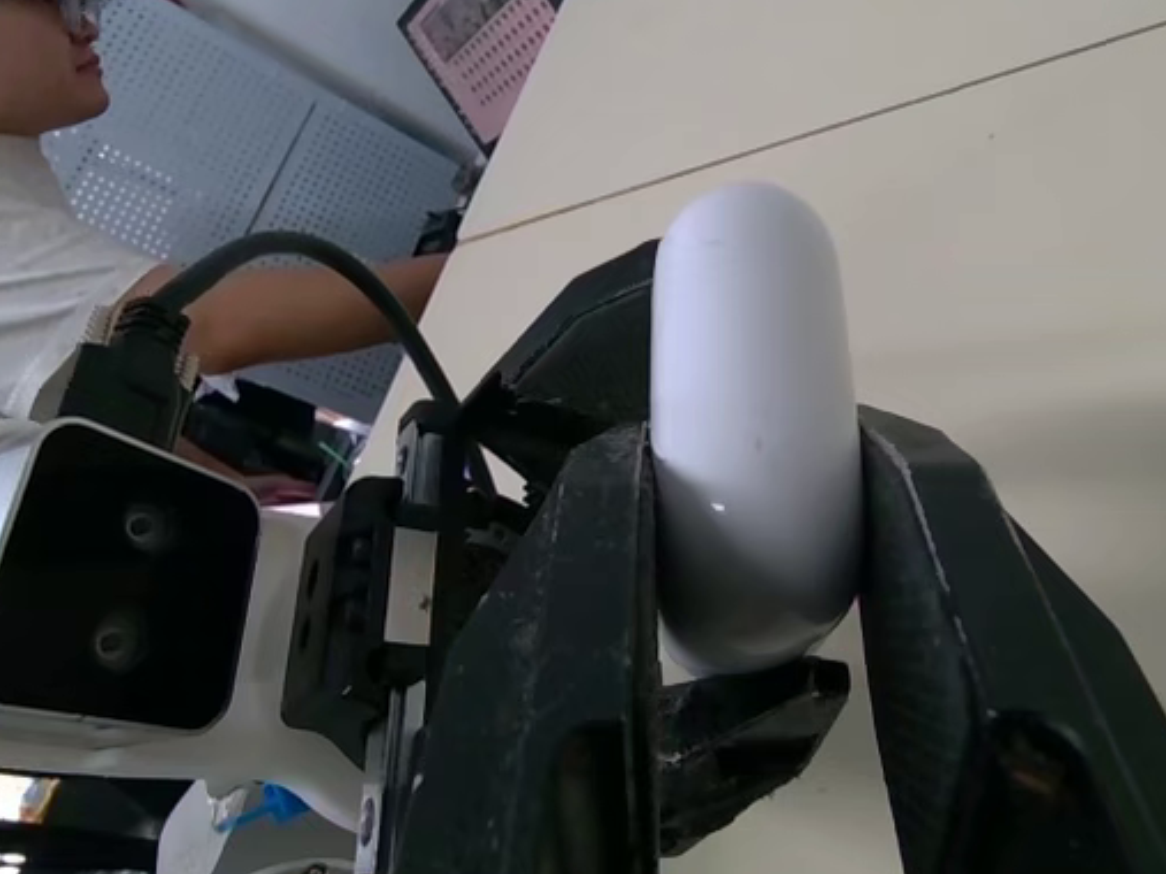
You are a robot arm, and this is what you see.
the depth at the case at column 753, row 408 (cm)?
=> Approximately 8.1 cm
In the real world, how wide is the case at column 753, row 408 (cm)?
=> Approximately 1.9 cm
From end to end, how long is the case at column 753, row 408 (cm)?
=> Approximately 4.7 cm
